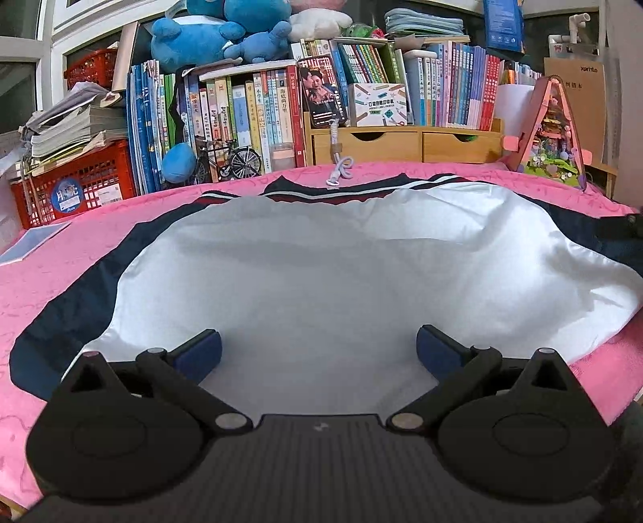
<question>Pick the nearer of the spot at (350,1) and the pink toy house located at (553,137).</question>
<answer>The pink toy house located at (553,137)</answer>
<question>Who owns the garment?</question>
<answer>Can't tell from the photo.</answer>
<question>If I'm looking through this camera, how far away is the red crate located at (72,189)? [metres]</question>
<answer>~0.472 m</answer>
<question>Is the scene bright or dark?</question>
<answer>Bright</answer>
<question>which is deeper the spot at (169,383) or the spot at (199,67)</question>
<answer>The spot at (199,67)</answer>
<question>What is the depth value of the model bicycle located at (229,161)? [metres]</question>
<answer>~0.574 m</answer>
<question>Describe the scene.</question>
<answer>A white garment with dark sleeves lies spread on a pink cloth, with two dark gripper fingers in front of it. Behind it are rows of books, red baskets, plush toys and a small model bicycle.</answer>
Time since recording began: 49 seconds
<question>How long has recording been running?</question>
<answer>Recording has been running for 49 seconds.</answer>
